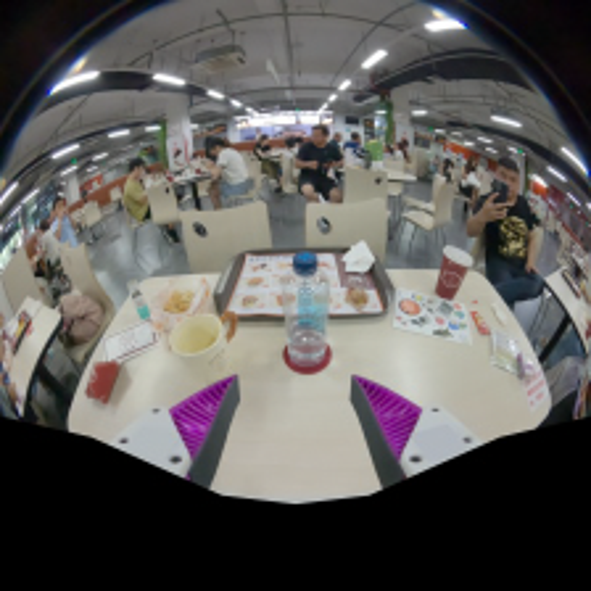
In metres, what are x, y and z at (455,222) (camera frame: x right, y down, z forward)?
(2.792, -1.258, 3.206)

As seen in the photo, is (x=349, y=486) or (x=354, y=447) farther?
(x=354, y=447)

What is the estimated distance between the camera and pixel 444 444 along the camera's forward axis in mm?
59

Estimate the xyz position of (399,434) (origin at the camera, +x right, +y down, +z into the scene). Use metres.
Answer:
(0.045, 0.061, 0.080)

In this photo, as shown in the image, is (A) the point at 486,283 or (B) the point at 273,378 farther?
(A) the point at 486,283

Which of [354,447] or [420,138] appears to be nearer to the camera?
[354,447]

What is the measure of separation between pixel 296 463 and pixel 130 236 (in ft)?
14.691

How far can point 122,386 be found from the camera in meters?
0.344

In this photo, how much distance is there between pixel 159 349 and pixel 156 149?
753.4cm

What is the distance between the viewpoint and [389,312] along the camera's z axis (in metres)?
0.497

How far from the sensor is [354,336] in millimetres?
452

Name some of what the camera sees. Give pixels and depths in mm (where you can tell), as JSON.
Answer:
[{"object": "water bottle", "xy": [310, 315]}, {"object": "bench", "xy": [291, 449], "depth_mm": 283}, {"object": "yellow bowl", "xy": [193, 336], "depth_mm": 370}, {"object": "tray", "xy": [265, 286], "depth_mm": 580}, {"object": "red cup", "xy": [452, 270], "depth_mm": 465}]

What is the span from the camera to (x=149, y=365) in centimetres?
39.4

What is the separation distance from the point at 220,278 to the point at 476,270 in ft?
5.175

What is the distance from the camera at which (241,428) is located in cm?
30.9

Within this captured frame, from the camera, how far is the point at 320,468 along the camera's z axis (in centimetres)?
25.7

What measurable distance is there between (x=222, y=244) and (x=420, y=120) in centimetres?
735.8

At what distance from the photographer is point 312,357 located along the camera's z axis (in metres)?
0.380
